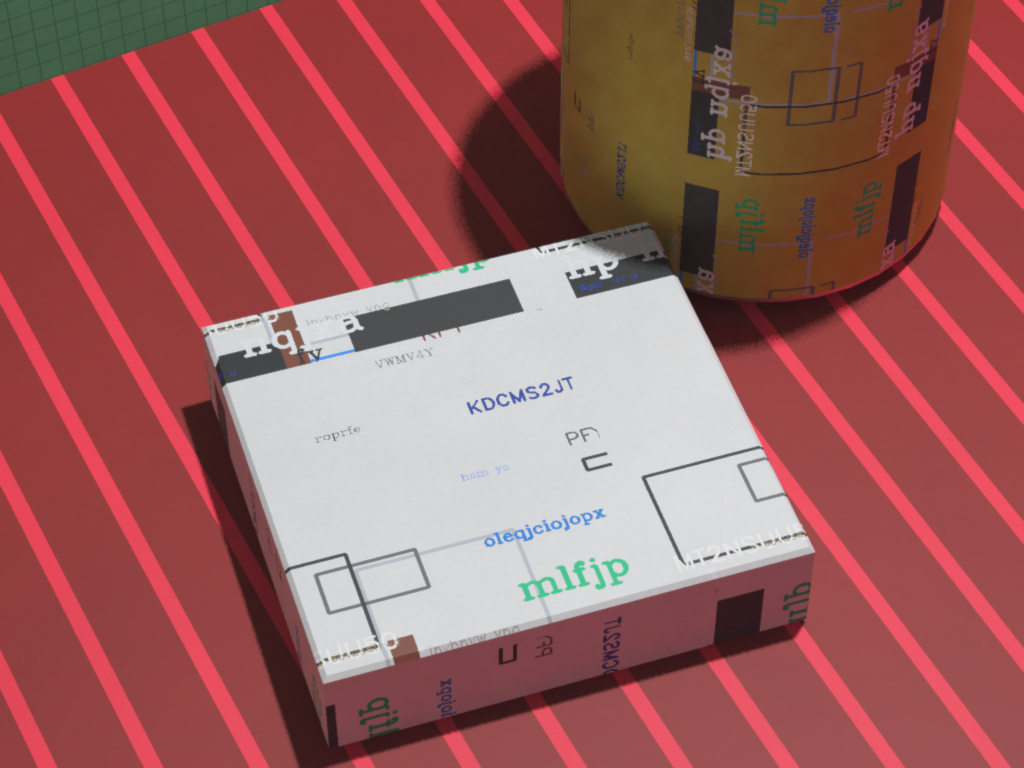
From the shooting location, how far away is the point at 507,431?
46.5 cm

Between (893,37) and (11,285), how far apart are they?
17.0 centimetres

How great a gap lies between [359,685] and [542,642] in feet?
0.100

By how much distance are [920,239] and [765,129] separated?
0.057m

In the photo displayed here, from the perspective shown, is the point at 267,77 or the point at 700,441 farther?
the point at 267,77

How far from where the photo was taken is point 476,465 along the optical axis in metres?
0.460

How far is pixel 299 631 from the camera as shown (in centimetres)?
44.7

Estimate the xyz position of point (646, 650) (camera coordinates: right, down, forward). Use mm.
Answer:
(22, 44, 455)

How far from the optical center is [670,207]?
49.4 centimetres

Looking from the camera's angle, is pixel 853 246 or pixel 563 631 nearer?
pixel 563 631

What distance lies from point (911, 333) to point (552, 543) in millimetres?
95

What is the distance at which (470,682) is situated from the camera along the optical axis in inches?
17.54

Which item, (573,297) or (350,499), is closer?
(350,499)

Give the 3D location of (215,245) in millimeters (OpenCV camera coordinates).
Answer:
(-56, -26, 521)

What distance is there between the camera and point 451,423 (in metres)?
0.466

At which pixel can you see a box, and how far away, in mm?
[501,481], 458 mm

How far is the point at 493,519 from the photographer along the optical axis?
45.3cm

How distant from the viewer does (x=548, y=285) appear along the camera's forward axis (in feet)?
1.598
